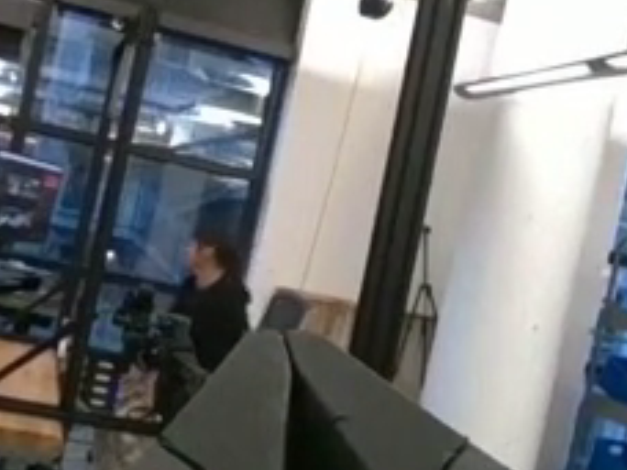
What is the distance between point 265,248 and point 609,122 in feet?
4.696

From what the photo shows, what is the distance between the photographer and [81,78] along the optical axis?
3.672 meters

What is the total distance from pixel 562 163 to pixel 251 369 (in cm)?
354.9

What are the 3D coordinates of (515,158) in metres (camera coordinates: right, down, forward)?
(0.765, -0.298, 3.548)

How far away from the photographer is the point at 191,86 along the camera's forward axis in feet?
12.447

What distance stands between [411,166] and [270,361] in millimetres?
649

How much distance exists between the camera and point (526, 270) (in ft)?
11.485

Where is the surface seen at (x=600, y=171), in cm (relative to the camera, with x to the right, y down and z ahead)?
(109.6, -24.6, 359.4)

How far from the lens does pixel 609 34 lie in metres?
3.236

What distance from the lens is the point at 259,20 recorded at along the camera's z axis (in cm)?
383.6

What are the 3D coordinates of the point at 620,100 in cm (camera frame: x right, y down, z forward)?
(119.1, -53.2, 365.9)

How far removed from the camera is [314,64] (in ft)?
12.347

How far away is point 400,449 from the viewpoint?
0.075 m

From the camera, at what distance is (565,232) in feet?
11.528

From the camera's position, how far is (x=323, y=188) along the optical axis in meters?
3.760
